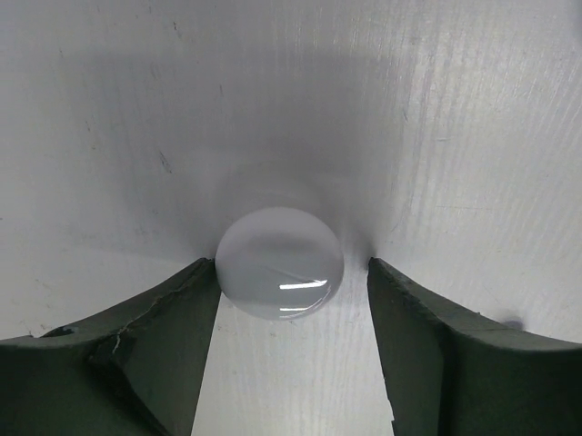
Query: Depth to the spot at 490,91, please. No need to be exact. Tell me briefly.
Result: Approximately 112 mm.
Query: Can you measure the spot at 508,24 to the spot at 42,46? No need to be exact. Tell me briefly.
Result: About 141 mm.
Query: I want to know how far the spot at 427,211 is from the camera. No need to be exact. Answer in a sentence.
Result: The camera is 136 mm from the spot at 427,211.
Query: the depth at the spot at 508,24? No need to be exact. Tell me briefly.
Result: Roughly 102 mm from the viewpoint.
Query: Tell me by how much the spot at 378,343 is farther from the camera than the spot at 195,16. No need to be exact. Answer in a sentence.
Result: I'd say 23 mm.
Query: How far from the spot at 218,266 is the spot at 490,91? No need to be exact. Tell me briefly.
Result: Around 112 mm.
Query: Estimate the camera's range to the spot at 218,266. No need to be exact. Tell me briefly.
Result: 138 mm, roughly.
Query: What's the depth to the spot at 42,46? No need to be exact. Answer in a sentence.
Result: The camera is 109 mm from the spot at 42,46.
